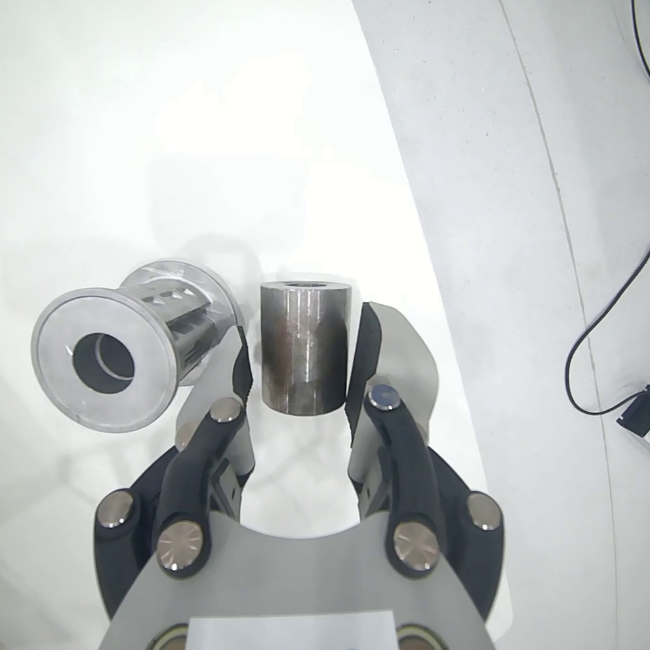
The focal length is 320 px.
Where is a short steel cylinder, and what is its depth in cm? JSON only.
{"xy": [304, 315], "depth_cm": 10.5}
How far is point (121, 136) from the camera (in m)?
0.134
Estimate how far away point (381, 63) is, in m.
0.582
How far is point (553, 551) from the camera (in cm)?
80.7
